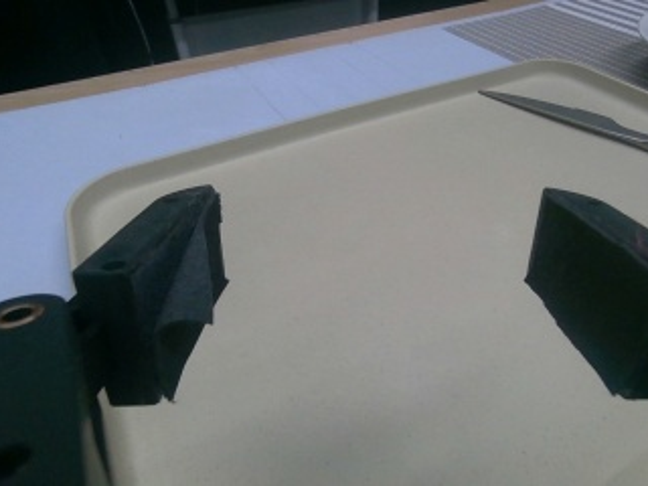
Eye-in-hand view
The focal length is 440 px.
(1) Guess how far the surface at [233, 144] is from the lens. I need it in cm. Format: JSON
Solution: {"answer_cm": 28.4}
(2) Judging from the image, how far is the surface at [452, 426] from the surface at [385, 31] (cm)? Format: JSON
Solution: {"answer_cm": 45.8}
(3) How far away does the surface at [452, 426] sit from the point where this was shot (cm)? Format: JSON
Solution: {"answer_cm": 15.2}
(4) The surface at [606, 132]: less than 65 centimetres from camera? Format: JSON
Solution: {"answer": true}
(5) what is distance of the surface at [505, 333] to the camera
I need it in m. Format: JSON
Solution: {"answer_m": 0.178}
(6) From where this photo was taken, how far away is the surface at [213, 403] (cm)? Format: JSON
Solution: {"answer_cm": 16.7}
